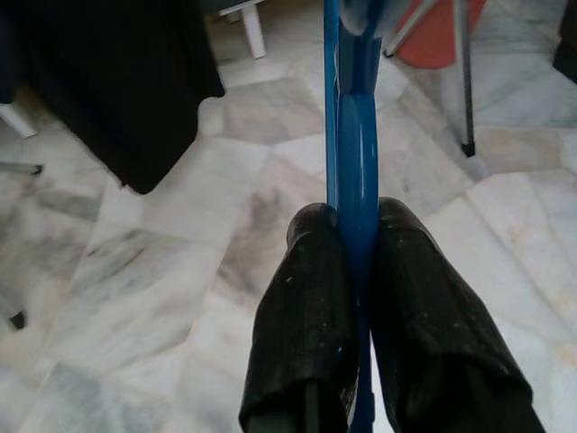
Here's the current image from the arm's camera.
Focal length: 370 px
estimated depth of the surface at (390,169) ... 0.867 meters
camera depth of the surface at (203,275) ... 0.791 meters
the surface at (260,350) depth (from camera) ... 0.057 meters
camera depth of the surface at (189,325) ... 0.738 meters
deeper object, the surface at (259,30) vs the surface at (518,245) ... the surface at (259,30)
